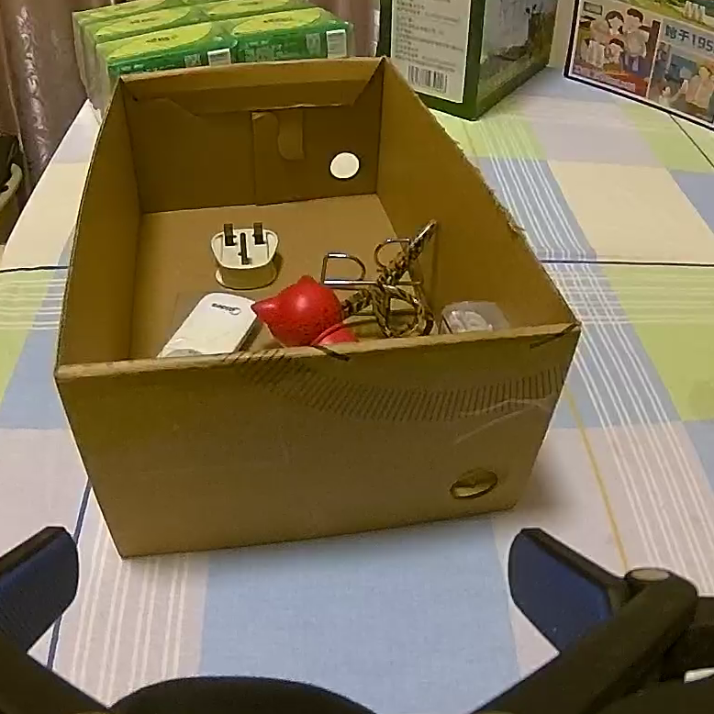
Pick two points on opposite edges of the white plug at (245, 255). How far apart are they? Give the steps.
Real span ≈ 4.5 cm
Endpoints: (214, 257), (277, 254)
Apparent span = √((277 − 214)² + (257 − 254)²) = 63 px
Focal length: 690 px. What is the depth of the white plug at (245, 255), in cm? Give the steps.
Distance = focal length × real span ÷ apparent span = 690 × 4.5 ÷ 63 = 49.3 cm
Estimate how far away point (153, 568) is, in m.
0.327
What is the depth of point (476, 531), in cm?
34.1
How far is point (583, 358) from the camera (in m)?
0.438
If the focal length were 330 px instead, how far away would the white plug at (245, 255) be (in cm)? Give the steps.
Distance = focal length × real span ÷ apparent span = 330 × 4.5 ÷ 63 = 23.6 cm
